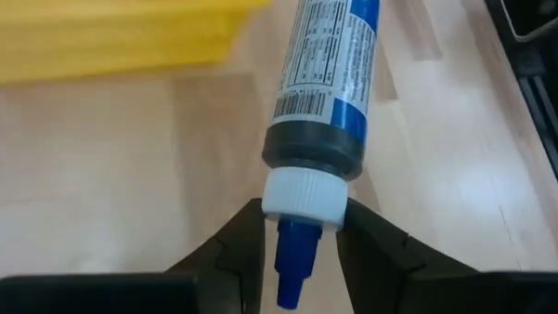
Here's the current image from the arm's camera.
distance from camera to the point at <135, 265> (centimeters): 13.6
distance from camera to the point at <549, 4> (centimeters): 18.9
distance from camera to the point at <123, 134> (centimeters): 15.0
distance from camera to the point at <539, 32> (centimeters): 19.5
